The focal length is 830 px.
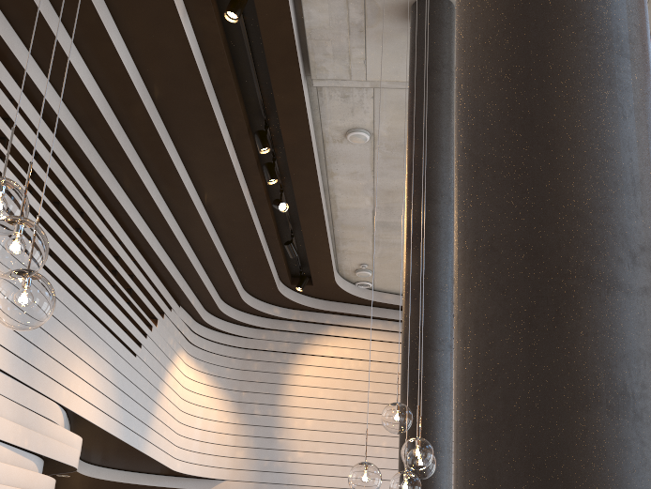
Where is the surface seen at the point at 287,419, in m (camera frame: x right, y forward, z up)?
(-0.62, 13.40, -2.85)

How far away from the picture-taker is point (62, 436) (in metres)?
7.93

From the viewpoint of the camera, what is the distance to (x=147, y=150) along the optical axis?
8.82 meters

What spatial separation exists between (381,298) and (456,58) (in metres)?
12.4

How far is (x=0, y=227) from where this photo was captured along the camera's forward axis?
2.14 m

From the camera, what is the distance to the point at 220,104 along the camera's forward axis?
858 centimetres

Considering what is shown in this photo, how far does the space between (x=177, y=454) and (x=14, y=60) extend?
7109mm

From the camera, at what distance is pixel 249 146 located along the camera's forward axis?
30.7 feet

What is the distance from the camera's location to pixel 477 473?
4.11ft

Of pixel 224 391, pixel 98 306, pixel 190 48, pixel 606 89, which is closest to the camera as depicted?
pixel 606 89

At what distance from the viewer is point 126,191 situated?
933 cm

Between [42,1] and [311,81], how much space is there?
2635 mm

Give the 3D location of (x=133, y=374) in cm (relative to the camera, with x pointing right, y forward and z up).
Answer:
(-234, 1010, -158)

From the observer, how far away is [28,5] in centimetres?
647

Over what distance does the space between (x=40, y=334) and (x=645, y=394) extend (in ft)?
22.6

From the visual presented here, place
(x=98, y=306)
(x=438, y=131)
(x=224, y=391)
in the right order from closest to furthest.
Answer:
(x=438, y=131) → (x=98, y=306) → (x=224, y=391)

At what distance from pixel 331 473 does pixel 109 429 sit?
16.2 ft

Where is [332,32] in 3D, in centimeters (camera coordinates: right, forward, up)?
(7, 749, 188)

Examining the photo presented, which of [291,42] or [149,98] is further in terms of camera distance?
[149,98]

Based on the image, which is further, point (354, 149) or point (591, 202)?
point (354, 149)

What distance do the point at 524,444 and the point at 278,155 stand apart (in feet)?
28.5

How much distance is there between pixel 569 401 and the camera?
3.95ft

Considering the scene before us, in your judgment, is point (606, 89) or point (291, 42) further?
point (291, 42)
